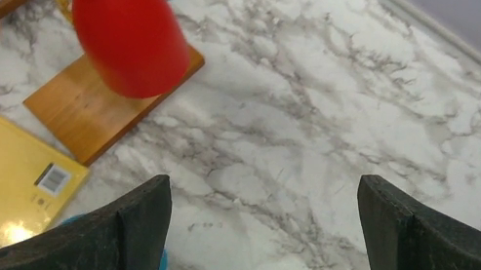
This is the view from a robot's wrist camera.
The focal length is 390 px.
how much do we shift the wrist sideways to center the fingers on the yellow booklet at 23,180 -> 30.9 centimeters left.
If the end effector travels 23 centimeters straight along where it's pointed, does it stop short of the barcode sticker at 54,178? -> no
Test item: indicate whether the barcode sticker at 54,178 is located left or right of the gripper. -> Left!
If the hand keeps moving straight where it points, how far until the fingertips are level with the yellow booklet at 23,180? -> 17.8 centimeters from the fingertips.
